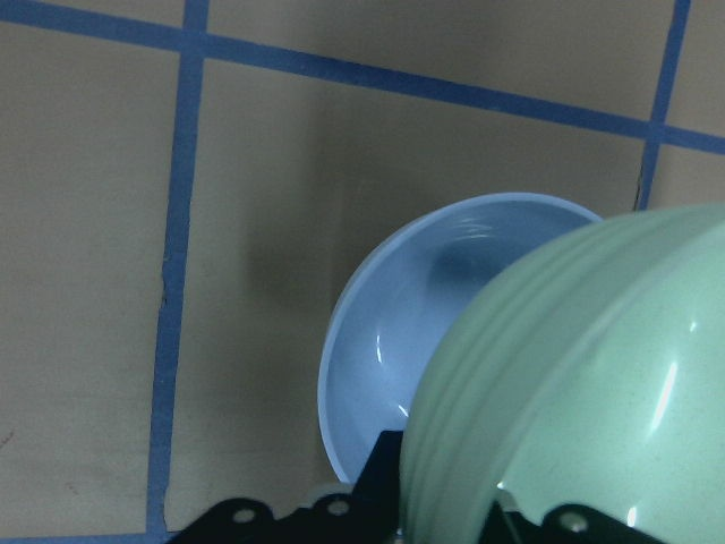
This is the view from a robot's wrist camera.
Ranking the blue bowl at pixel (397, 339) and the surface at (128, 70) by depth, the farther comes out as the blue bowl at pixel (397, 339).
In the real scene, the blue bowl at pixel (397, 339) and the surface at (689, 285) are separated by 0.134 m, point to point.
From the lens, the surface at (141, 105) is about 0.224 m away.
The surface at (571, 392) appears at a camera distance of 0.170 m.
